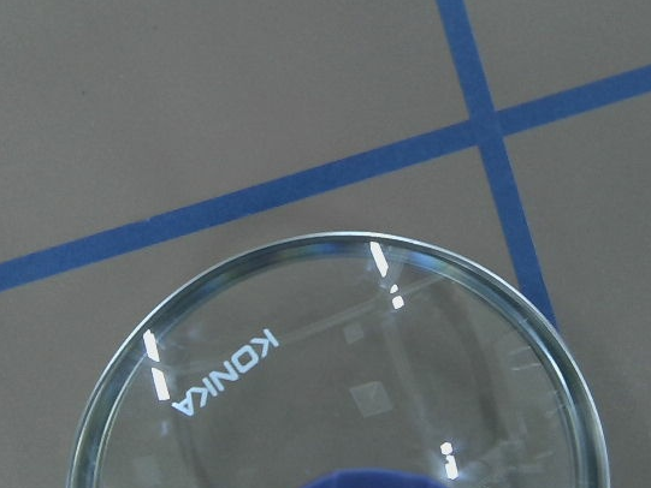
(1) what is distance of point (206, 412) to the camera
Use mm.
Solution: 205 mm
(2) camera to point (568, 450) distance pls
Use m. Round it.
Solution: 0.20 m
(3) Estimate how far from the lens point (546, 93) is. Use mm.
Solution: 216 mm
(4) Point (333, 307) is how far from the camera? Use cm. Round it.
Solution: 21 cm
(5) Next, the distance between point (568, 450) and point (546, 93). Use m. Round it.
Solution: 0.13 m
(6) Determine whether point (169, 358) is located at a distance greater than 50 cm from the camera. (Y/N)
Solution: N
